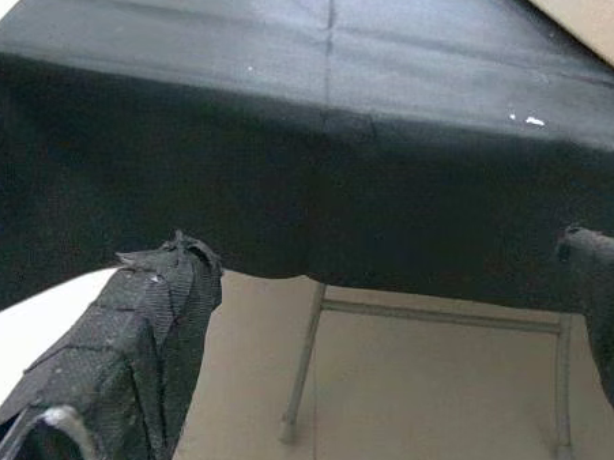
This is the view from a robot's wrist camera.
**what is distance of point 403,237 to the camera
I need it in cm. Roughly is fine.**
It's about 28 centimeters away.

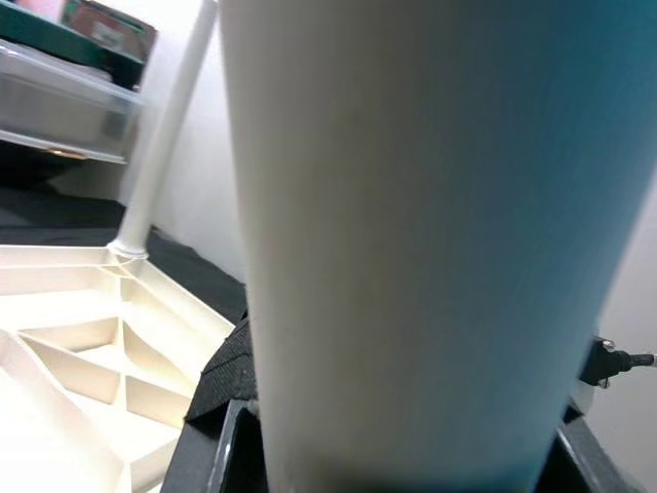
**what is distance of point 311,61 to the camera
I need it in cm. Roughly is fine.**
It's about 4 centimeters away.

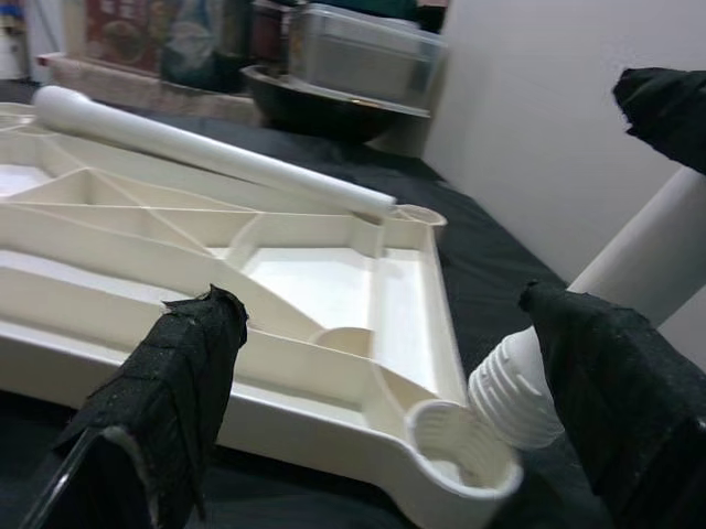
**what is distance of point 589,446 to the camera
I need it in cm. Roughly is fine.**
It's about 8 centimeters away.

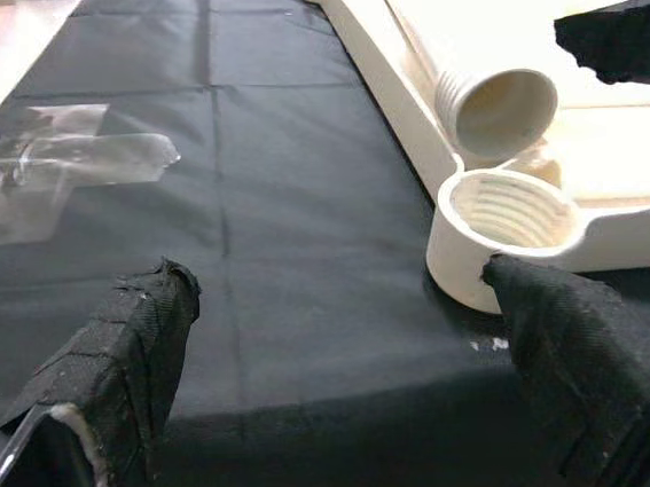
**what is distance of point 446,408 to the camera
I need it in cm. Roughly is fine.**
It's about 18 centimeters away.

